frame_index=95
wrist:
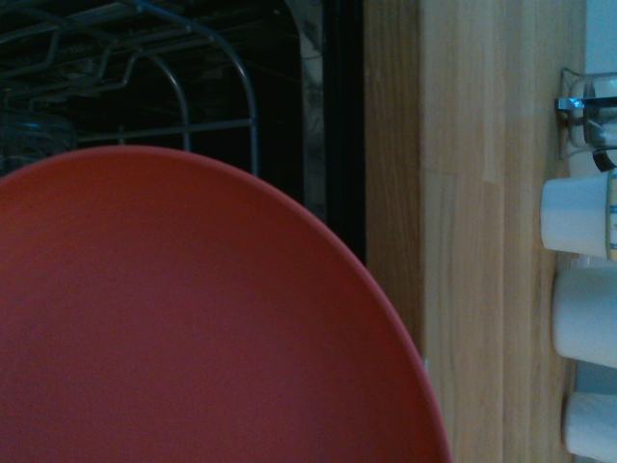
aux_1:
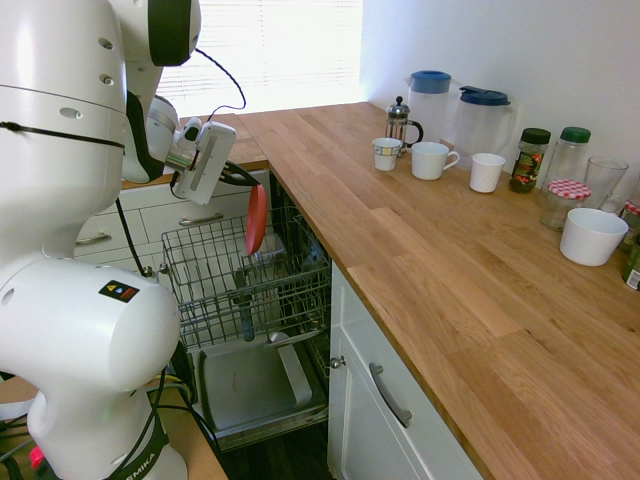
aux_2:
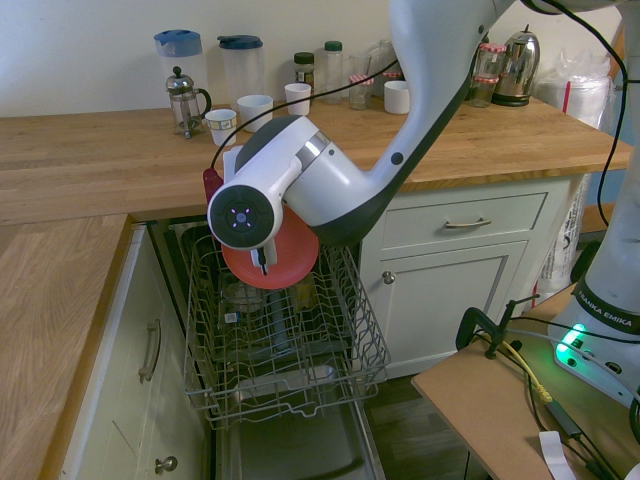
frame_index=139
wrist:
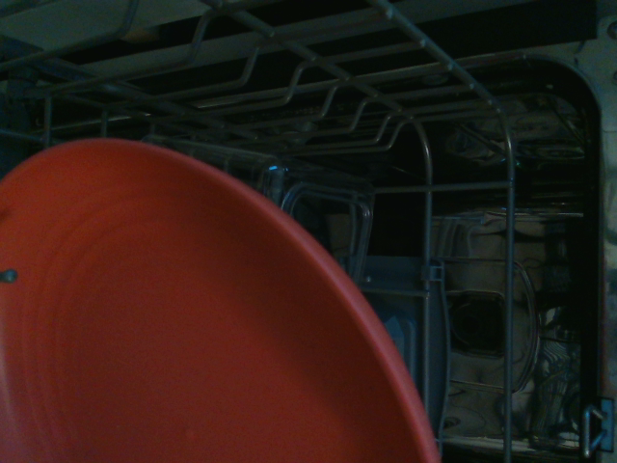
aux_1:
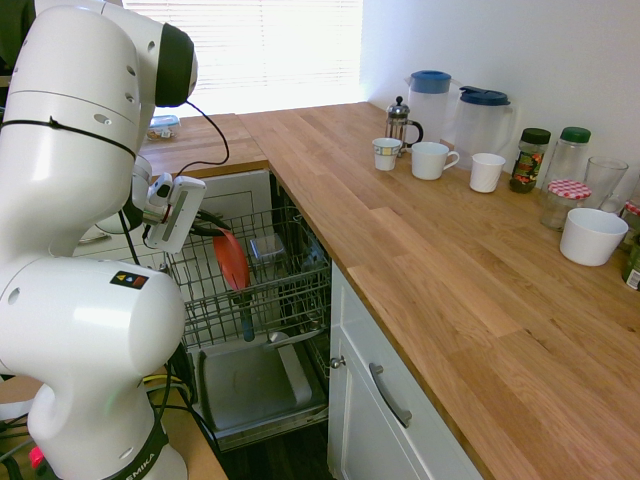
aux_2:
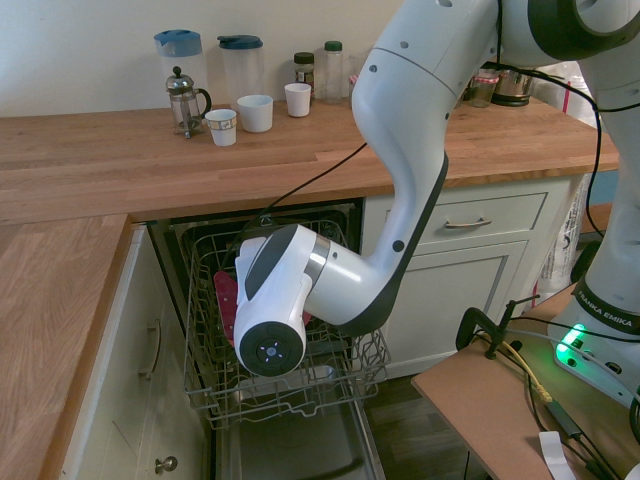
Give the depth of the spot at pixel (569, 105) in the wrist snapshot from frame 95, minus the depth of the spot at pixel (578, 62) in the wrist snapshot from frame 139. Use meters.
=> 0.251 meters
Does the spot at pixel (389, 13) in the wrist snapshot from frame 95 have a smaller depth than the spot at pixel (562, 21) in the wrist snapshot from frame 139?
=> yes
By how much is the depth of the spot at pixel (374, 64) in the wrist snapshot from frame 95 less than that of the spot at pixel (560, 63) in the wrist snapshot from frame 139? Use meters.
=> 0.090 meters
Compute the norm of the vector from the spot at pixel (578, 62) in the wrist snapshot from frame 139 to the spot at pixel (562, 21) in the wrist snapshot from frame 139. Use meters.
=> 0.025 meters
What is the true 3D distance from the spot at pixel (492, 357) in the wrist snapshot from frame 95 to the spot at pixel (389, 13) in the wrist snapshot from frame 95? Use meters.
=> 0.219 meters
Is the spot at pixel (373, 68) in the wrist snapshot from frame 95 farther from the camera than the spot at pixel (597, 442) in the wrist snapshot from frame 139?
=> no
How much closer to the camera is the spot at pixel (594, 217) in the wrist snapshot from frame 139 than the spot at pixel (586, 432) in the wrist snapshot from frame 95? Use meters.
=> 0.291 meters
